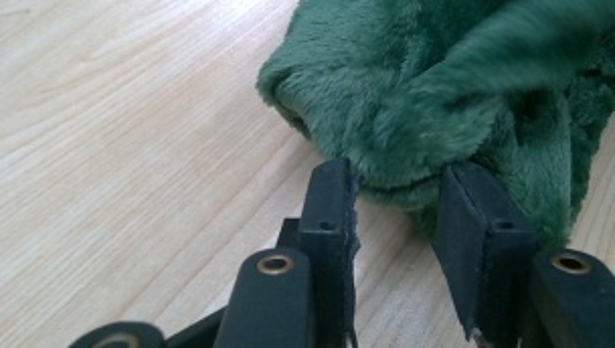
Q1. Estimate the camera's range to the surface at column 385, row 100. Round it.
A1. 4 inches

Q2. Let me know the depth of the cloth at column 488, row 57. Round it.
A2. 5 inches

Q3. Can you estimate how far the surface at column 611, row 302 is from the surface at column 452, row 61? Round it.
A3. 3 inches

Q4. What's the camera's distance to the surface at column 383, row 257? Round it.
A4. 6 inches

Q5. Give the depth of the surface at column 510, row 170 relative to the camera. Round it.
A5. 4 inches

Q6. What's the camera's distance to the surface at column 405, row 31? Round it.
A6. 5 inches

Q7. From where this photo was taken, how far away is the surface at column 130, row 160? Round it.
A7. 7 inches

